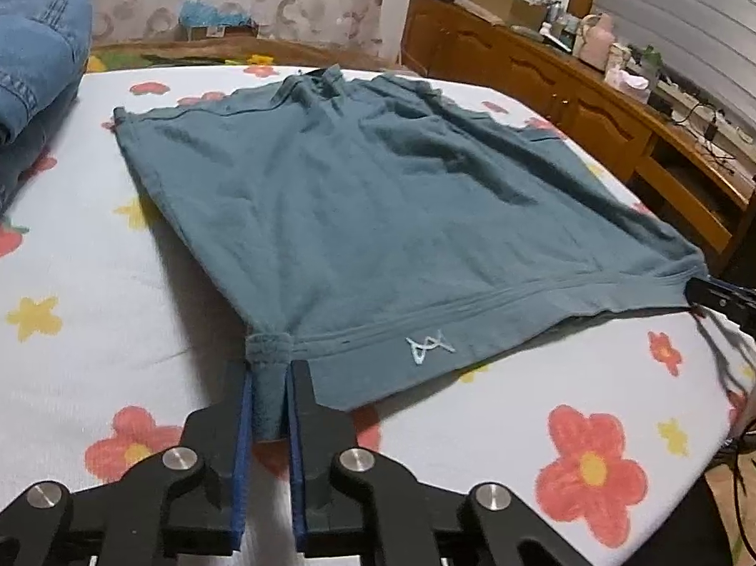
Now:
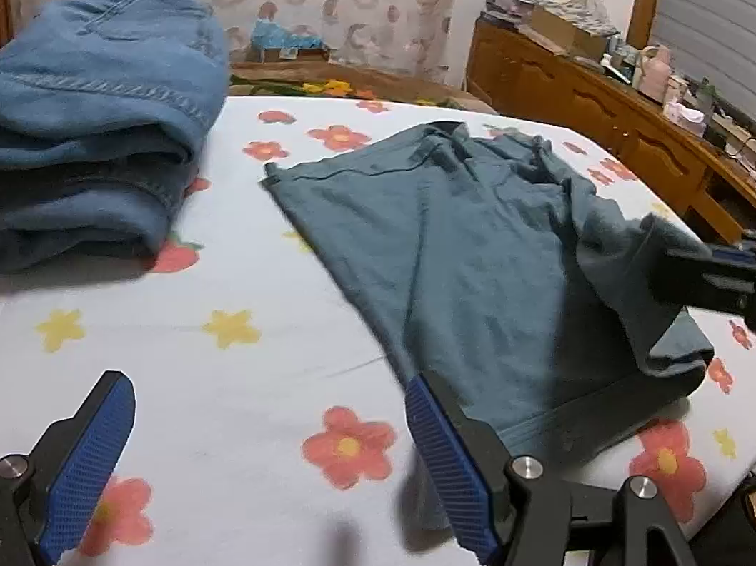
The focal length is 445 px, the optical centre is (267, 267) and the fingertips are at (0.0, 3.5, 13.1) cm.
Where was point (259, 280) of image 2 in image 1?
[76, 262]
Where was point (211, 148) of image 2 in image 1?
[69, 127]
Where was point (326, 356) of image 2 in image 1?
[130, 346]
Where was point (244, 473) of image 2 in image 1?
[21, 480]
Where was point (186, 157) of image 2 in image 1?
[4, 136]
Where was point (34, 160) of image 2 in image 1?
out of view
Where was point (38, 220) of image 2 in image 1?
out of view
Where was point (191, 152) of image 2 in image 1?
[7, 130]
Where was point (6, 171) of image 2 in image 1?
out of view
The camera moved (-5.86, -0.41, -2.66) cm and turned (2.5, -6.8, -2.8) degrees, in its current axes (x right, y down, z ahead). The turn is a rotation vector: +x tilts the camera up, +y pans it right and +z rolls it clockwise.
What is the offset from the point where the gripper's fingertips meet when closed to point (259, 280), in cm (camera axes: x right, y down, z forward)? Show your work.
Same point in image 1: (76, 262)
Lens distortion: too large to triangulate
Estimated depth ≈ 22.0 cm
Right of the camera = (x − centre x) × depth ÷ focal length = (259 − 267) × 22.0 ÷ 445 = -0.4 cm
Down from the camera = (y − centre y) × depth ÷ focal length = (280 − 267) × 22.0 ÷ 445 = 0.6 cm
Offset = (right, down, depth) − fingertips = (-0.4, 0.6, 22.0) − (0.0, 3.5, 13.1) = (-0.4, -2.9, 8.9) cm
Is that point where the fingertips would close? no
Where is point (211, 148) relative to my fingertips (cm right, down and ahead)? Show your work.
Same point in image 1: (69, 127)
Lens distortion: too large to triangulate
Estimated depth ≈ 32.8 cm
Right of the camera ≈ -4.2 cm
Down from the camera ≈ -9.0 cm
Offset = (right, down, depth) − fingertips = (-4.2, -9.0, 32.8) − (0.0, 3.5, 13.1) = (-4.2, -12.5, 19.7) cm
Is that point where the fingertips would close? no
